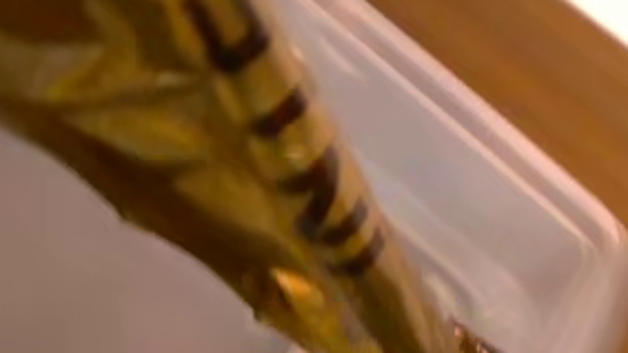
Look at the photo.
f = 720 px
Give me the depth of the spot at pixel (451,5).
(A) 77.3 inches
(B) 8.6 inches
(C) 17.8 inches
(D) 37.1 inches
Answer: (C)
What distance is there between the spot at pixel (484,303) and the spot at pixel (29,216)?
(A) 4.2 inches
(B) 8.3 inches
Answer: (B)
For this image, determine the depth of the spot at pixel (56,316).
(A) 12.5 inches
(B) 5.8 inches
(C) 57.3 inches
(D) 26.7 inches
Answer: (A)
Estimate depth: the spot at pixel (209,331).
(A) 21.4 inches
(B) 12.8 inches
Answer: (B)
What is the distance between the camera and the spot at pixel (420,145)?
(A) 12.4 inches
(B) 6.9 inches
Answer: (A)
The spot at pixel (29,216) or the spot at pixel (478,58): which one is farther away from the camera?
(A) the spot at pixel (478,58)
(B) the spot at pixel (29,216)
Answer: (A)
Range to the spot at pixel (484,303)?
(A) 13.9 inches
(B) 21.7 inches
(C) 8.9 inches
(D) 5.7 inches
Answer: (A)
